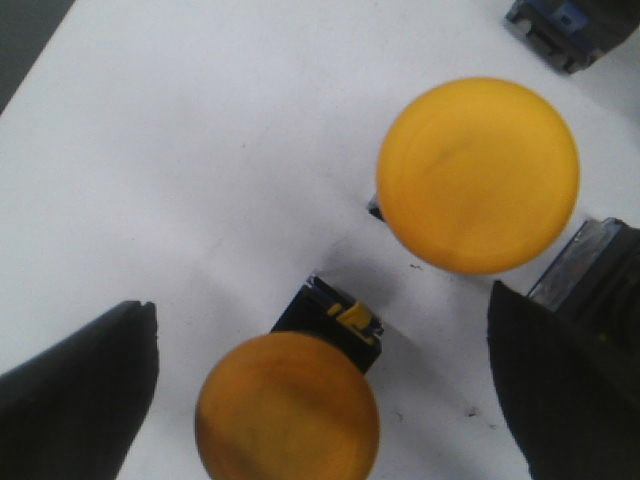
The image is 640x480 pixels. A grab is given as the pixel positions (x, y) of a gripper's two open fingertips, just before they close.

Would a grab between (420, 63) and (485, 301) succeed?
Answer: Yes

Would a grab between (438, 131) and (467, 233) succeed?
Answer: No

